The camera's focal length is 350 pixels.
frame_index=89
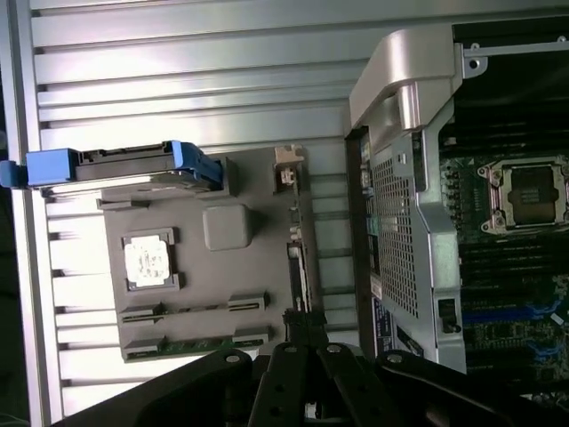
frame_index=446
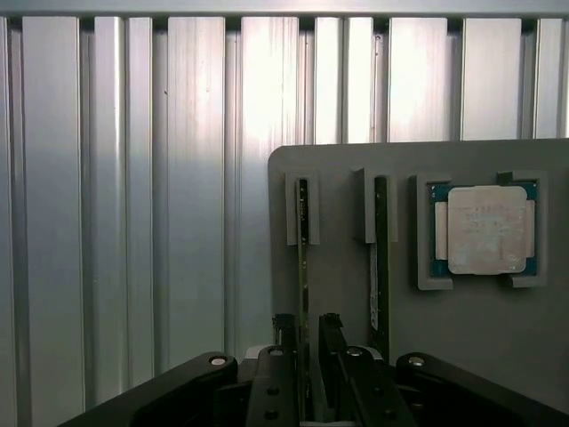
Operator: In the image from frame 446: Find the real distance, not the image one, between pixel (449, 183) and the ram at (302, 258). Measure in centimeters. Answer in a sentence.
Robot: I get 8.2 cm.
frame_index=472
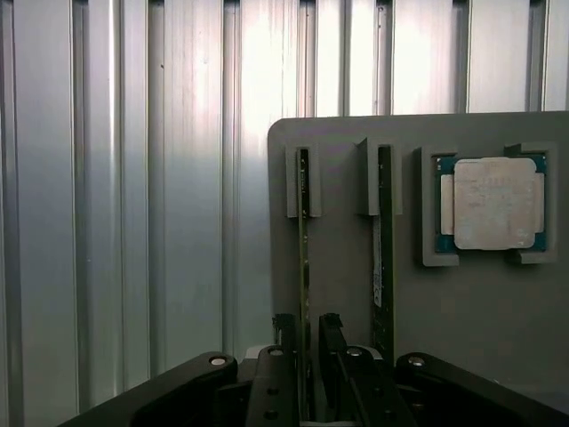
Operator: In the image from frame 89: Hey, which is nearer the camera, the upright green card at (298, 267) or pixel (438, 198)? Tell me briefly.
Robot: Looks like pixel (438, 198).
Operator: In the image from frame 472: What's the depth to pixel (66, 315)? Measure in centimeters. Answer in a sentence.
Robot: It's 18.8 cm away.
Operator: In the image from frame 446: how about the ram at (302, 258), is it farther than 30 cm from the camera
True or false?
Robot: False
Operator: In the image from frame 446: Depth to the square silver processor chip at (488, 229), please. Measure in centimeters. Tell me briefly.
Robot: Close to 16.8 cm.
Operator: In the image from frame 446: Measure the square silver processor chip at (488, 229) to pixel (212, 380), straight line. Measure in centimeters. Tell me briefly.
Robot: Roughly 14.5 cm.
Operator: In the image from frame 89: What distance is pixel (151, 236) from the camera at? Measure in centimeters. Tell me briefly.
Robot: Looks like 35.0 cm.
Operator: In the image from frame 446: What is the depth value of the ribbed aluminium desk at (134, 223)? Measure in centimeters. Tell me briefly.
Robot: Depth: 19.2 cm.
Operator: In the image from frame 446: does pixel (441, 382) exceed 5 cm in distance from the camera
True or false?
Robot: True
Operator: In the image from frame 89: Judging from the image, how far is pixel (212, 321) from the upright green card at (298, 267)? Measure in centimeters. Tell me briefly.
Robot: Around 13.1 cm.
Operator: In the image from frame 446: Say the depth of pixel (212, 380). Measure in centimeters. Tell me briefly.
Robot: Around 9.3 cm.
